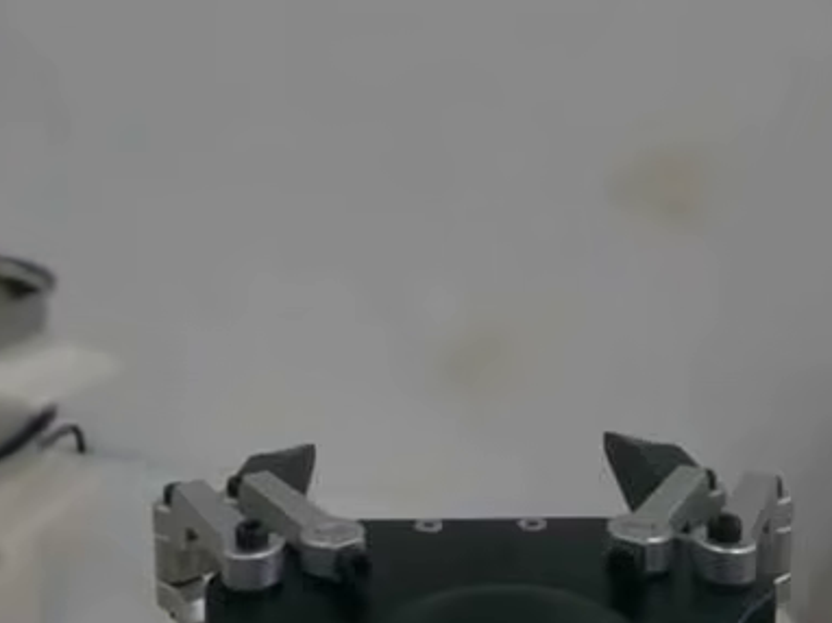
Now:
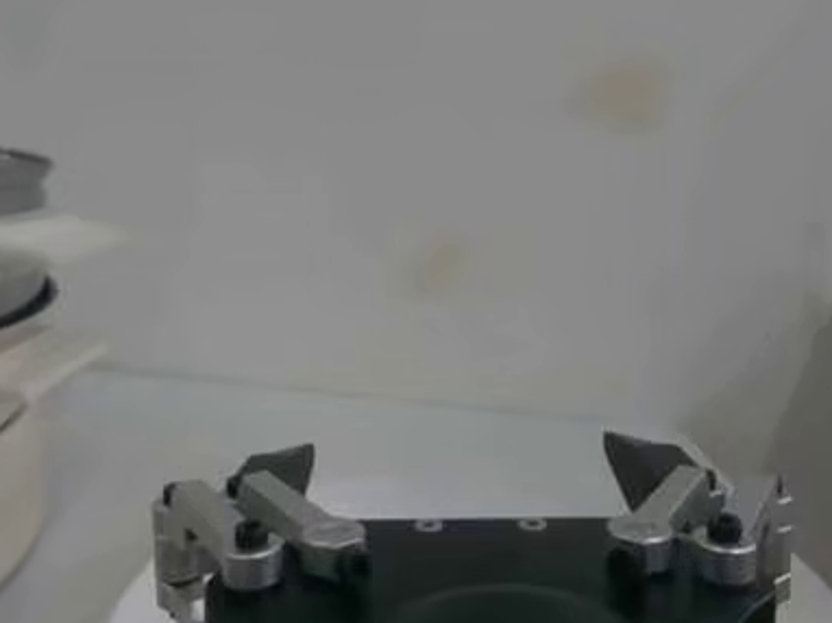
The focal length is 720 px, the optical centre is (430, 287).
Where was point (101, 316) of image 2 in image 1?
[123, 407]
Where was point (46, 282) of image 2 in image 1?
[45, 407]
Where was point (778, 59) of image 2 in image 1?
[820, 146]
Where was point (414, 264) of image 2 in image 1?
[439, 358]
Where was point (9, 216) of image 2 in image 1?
[0, 352]
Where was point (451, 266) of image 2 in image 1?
[477, 360]
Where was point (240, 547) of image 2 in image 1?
on the gripper
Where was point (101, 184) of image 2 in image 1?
[126, 274]
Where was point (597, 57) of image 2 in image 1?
[628, 146]
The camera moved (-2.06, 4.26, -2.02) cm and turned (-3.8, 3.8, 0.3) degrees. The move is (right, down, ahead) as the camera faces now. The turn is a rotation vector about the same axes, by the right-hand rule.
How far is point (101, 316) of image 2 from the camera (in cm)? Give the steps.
In image 1: (123, 407)
Lens distortion: small
With the camera's turn undone = (123, 407) rotated by (3.8, -3.8, -0.3) degrees = (68, 363)
Parallax in y = 363 - 316 = 47 px
Pixels from centre = 363 - 287 = 76 px
Depth = (focal length * move down - pixels from centre * move ahead) / parallax = (720 * 4.26 - 76 * (-2.02)) / 47 = (3067.2 - (-153.52)) / 47 = 3220.72 / 47 = 68.5 cm
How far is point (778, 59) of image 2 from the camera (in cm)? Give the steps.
In image 1: (820, 146)
Lens distortion: small
With the camera's turn undone = (820, 146) rotated by (3.8, -3.8, -0.3) degrees = (765, 99)
Parallax in y = 99 - 59 = 40 px
Pixels from centre = 99 - 287 = -188 px
Depth = (focal length * move down - pixels from centre * move ahead) / parallax = (720 * 4.26 - (-188) * (-2.02)) / 40 = (3067.2 - 379.76) / 40 = 2687.44 / 40 = 67.2 cm
